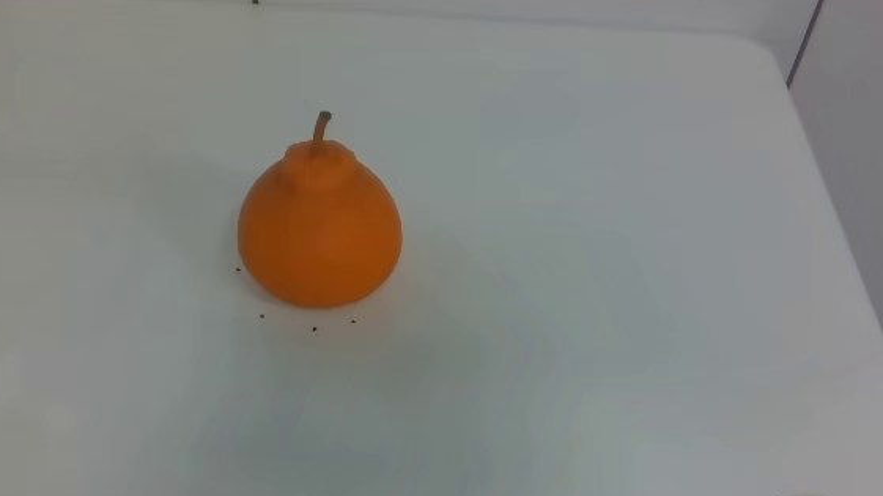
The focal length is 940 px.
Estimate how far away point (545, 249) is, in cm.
52.0
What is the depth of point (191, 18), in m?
0.69
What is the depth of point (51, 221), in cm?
53.6
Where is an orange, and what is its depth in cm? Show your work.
Pixel: (320, 236)
Opposite edges: (263, 172), (382, 285)
Apparent span = √((382 − 263)² + (285 − 172)²) = 164 px
Real span ≈ 7.8 cm
Distance = focal length × real span ÷ apparent span = 940 × 7.8 ÷ 164 = 44.7 cm
